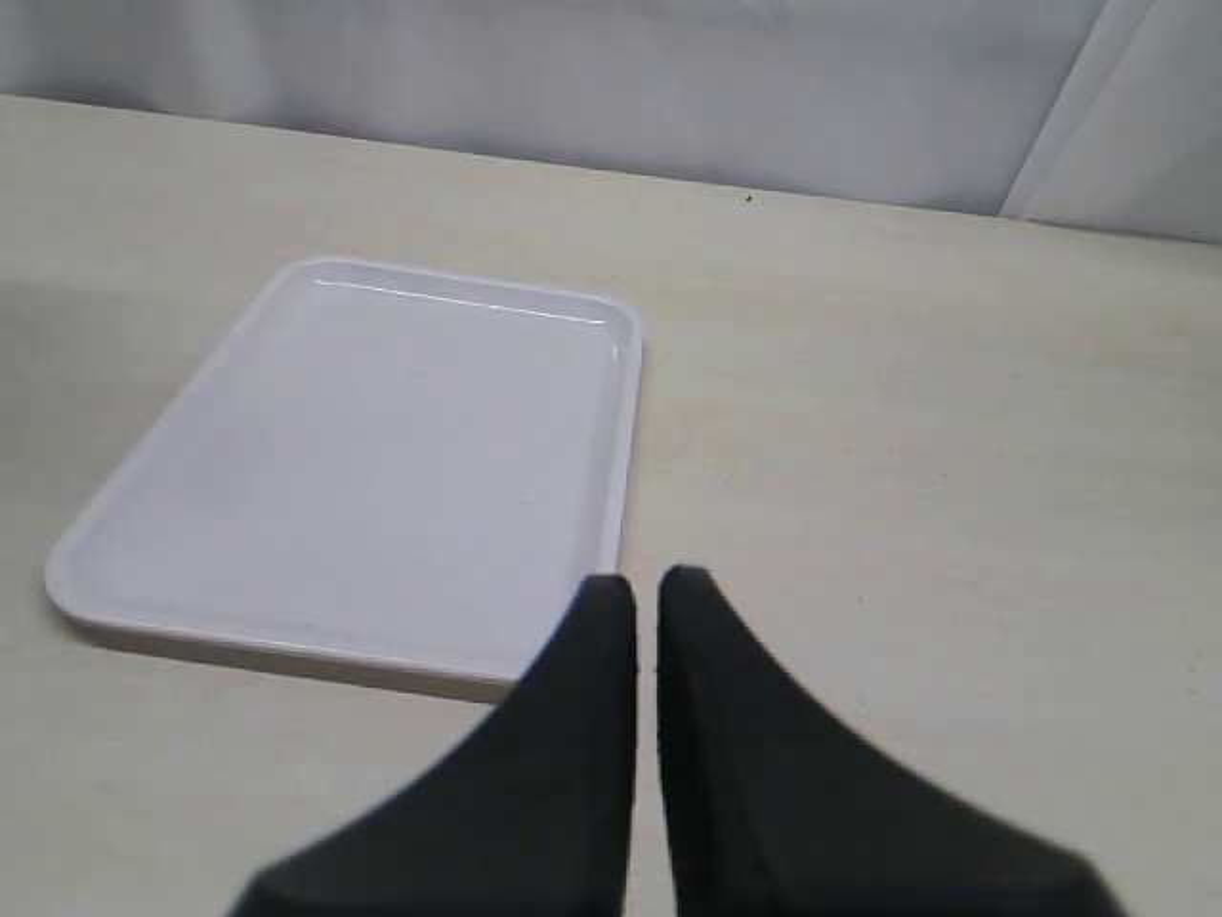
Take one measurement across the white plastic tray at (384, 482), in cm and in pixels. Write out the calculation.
Actual size ≈ 19.9 cm
Edge pixels: (149, 433), (623, 500)
Size in pixels = √((623 − 149)² + (500 − 433)²) = 479 px
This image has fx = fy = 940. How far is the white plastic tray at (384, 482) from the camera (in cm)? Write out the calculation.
Distance = focal length × actual size / size in pixels = 940 × 19.9 / 479 = 39.1 cm
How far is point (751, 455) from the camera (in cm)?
44.2
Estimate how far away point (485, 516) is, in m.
0.388
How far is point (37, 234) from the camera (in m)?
0.529
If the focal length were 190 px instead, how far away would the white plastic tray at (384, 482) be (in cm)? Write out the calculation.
Distance = focal length × actual size / size in pixels = 190 × 19.9 / 479 = 7.9 cm
